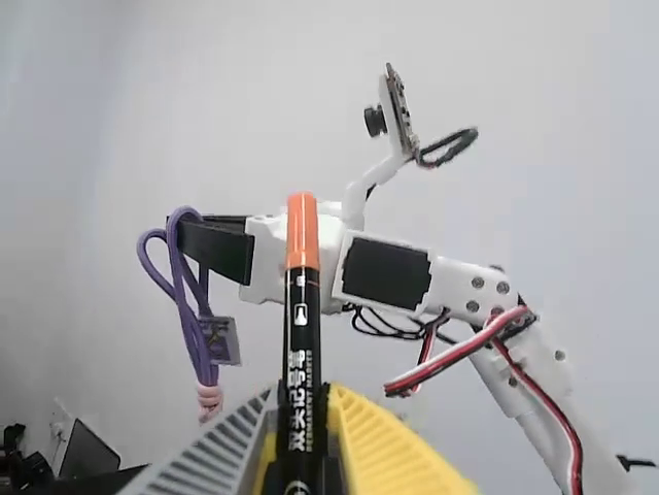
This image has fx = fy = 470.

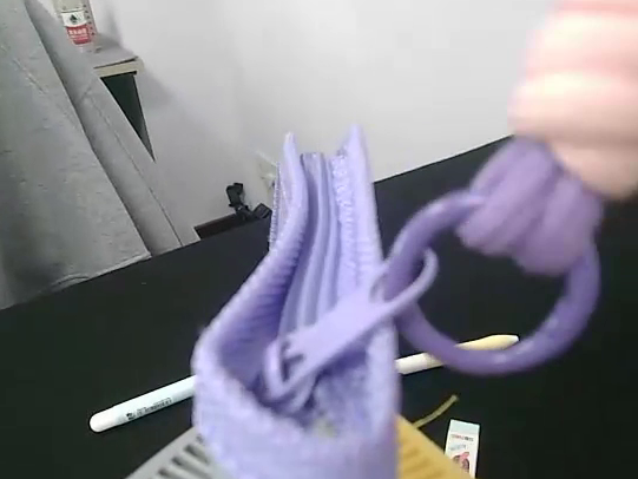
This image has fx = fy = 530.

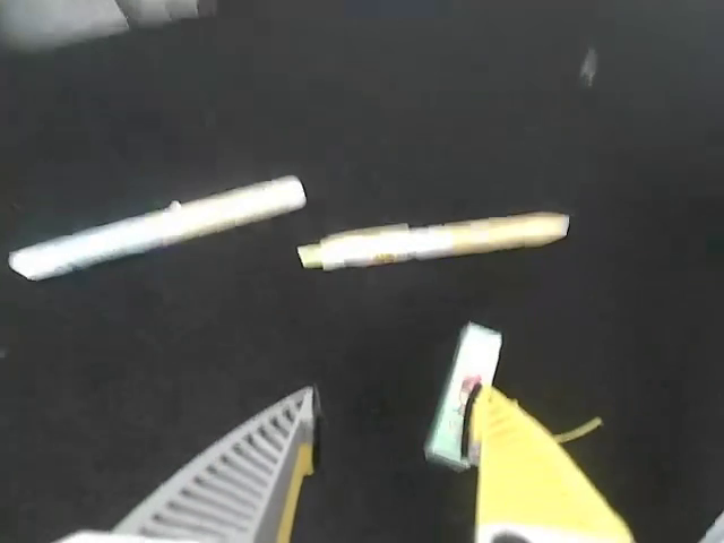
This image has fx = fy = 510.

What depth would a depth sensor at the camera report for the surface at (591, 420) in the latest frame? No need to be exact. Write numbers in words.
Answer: two hundred fifty-one millimetres
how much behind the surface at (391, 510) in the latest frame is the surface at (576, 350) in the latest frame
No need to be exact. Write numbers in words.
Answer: thirty-six millimetres
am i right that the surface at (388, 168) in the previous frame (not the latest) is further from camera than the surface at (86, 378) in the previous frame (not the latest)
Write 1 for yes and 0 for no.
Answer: 1
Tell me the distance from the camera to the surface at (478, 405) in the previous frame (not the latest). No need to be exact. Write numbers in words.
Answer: three hundred twenty-two millimetres
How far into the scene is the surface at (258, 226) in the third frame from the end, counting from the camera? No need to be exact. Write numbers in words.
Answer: two hundred seventy-nine millimetres
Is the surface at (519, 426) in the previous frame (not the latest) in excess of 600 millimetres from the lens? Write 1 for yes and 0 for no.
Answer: 0
